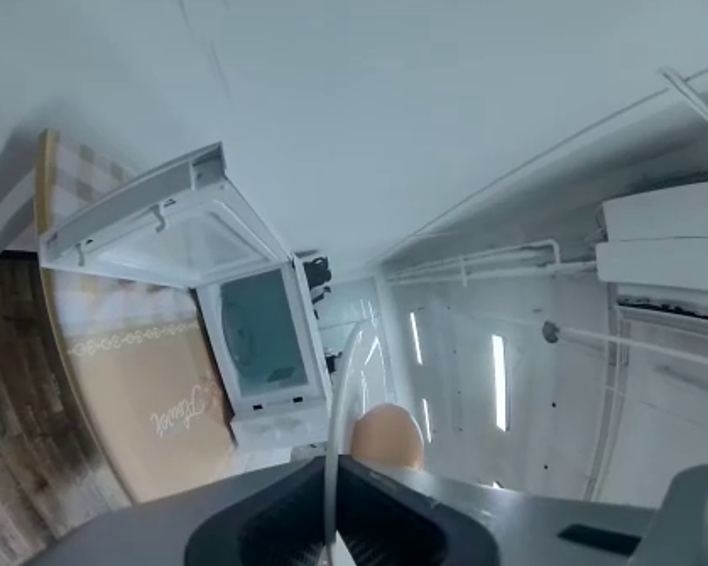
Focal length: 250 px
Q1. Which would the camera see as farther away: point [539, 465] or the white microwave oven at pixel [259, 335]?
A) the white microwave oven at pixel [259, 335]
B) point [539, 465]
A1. B

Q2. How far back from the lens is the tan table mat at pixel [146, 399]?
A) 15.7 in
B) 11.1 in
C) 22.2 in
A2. B

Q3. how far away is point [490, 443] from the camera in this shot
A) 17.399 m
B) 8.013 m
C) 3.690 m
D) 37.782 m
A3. C

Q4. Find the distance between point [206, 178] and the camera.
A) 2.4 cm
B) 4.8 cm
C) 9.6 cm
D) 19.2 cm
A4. D

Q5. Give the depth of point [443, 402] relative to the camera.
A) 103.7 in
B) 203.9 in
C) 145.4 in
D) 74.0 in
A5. B

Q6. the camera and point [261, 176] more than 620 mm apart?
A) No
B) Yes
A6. B

